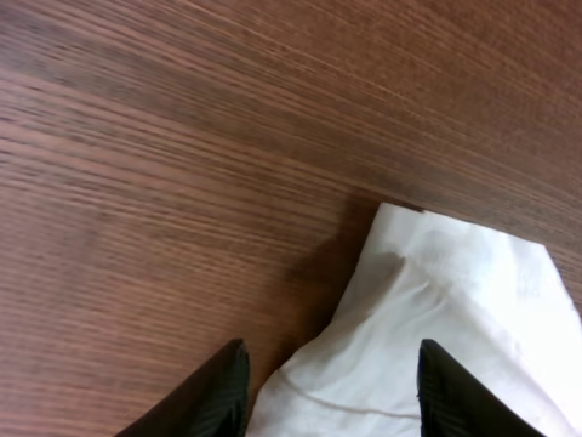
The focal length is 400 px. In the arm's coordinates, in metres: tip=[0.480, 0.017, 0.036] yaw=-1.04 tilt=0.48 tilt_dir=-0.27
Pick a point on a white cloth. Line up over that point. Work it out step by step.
White cloth: at (455, 284)
Where the gripper would land: (284, 297)
Gap right in the image ≈ 0.069 m
Gap up in the image ≈ -0.001 m
Image right, in the arm's axes = (cos(yaw), sin(yaw)) = (cos(-1.04), sin(-1.04)) = (0.506, -0.862)
Image up, in the arm's axes = (-sin(yaw), cos(yaw)) = (0.862, 0.506)
Move = gap right × image right + gap up × image up = 0.069 × (0.506, -0.862) + (-0.001) × (0.862, 0.506) = (0.034, -0.060) m
New position = tip + move = (0.480, 0.017) + (0.034, -0.060) = (0.514, -0.043) m
Distance to move = √(0.034² + (-0.060)²) = 0.069 m
Lined up already (within 0.02 m)? 0.069 ≥ 0.02, so no
